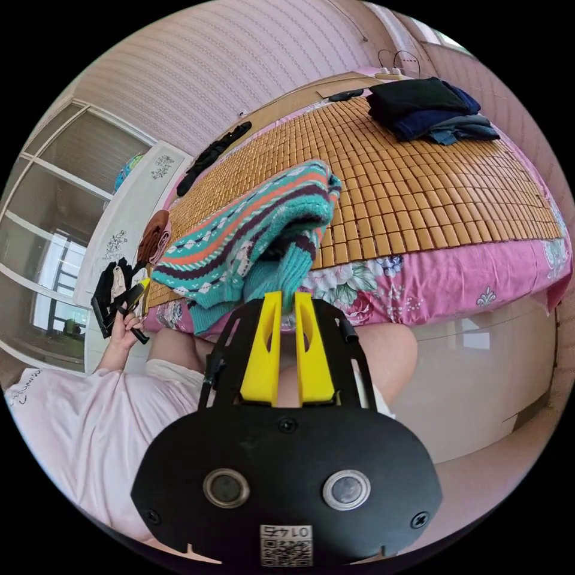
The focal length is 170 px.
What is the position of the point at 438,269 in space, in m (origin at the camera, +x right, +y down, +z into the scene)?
(0.220, -0.035, 0.187)

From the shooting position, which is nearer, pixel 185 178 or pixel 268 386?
pixel 268 386

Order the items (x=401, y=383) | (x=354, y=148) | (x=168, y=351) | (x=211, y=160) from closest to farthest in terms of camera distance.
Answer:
(x=401, y=383) < (x=354, y=148) < (x=168, y=351) < (x=211, y=160)

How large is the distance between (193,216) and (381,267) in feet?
2.699

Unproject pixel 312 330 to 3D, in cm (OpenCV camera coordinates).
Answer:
(1.2, 2.0, 8.7)

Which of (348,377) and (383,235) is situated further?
(383,235)

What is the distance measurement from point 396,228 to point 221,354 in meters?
0.292

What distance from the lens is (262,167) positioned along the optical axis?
0.492 meters

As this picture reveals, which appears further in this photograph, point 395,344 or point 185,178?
point 185,178

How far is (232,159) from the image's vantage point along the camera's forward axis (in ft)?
2.277

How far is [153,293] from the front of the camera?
28.18 inches

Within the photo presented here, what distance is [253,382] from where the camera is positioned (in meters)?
0.062

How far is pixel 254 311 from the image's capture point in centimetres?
9.8

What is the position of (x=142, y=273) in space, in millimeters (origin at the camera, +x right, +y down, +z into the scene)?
(-830, -112, 732)

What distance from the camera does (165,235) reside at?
77.1 centimetres

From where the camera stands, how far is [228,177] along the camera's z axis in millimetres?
619

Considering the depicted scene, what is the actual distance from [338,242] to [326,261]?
40 millimetres

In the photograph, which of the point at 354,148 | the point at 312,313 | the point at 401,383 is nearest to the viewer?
the point at 312,313

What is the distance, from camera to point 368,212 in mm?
260

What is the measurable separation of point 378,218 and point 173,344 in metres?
0.672

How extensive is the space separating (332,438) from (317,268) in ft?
0.867

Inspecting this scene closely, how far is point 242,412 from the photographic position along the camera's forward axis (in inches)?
1.84

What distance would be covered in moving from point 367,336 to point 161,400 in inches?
14.47
